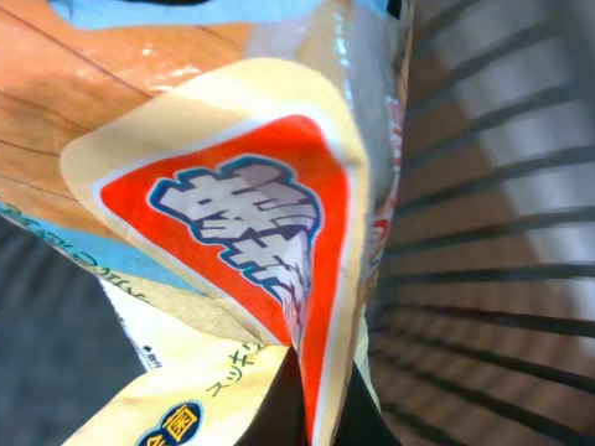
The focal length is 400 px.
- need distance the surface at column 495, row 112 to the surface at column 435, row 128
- roughly 51 mm
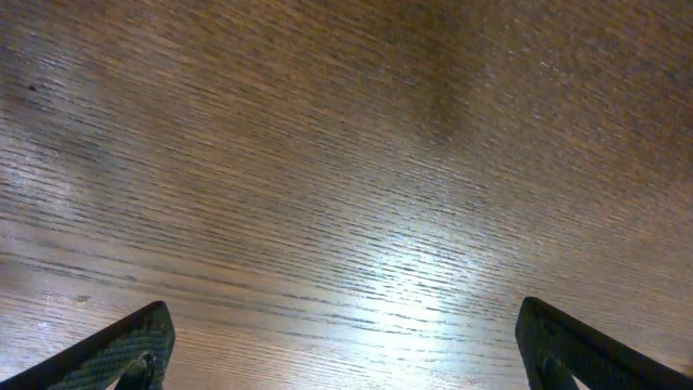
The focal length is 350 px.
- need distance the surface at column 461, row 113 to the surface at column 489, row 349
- roughly 116 mm
